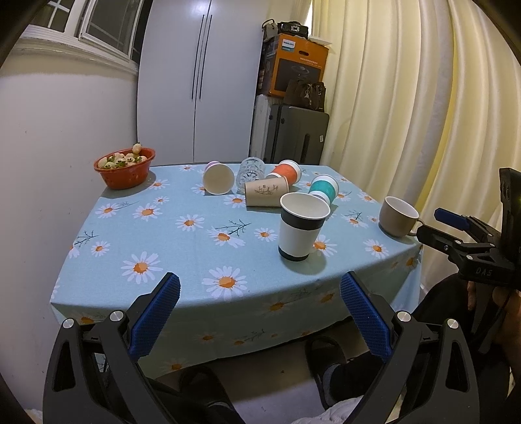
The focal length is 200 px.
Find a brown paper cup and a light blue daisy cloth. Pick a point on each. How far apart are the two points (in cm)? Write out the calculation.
Brown paper cup: pixel (261, 192), depth: about 41.2 cm
Light blue daisy cloth: pixel (245, 299), depth: about 25.0 cm
Gap in the image plane: about 16.2 cm
Depth gap = 41.2 - 25.0 = 16.2 cm
Straight-line distance = sqrt(gap in the image plane^2 + depth gap^2) = sqrt(16.2^2 + 16.2^2) = 22.9 cm
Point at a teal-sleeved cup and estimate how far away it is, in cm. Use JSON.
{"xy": [324, 186], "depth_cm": 44.0}
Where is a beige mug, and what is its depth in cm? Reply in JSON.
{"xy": [399, 217], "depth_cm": 37.7}
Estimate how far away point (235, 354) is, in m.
0.365
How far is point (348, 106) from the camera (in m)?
1.129
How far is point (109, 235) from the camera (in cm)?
29.6
